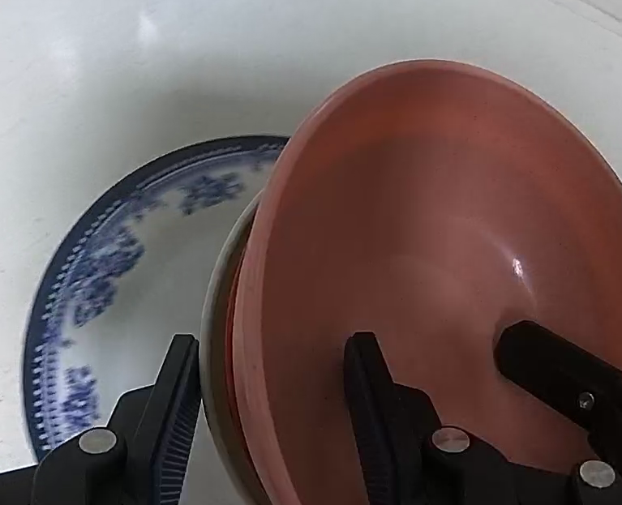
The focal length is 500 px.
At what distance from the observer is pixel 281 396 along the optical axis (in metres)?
0.113

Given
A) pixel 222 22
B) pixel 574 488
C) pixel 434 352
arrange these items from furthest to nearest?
pixel 222 22 → pixel 434 352 → pixel 574 488

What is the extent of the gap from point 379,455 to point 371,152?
7.6cm

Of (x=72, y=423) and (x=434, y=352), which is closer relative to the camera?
(x=434, y=352)

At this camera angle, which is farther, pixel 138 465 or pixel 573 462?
pixel 573 462

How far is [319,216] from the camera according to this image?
0.124m

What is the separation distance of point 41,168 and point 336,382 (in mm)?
176

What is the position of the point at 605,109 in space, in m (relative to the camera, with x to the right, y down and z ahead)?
(0.272, -0.125, 0.386)

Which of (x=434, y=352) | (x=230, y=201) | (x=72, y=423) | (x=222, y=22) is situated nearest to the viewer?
(x=434, y=352)

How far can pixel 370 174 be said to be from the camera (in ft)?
0.428

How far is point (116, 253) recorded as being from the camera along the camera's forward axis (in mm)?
191

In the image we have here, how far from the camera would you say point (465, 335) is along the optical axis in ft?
0.482

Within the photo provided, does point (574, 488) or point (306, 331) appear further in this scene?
point (306, 331)

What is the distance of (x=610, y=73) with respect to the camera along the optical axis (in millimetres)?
414

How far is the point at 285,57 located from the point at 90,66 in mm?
113

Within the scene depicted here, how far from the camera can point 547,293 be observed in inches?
5.83

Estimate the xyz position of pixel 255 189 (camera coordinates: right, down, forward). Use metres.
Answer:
(-0.025, -0.028, 0.222)

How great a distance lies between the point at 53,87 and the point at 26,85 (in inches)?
0.60

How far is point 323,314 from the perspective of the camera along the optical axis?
5.02 inches

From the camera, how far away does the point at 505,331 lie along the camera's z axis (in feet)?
0.482

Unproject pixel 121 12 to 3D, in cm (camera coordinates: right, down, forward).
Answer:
(-10.9, -14.0, 25.1)

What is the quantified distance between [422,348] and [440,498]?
0.071 m

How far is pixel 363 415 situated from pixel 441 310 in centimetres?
5.8
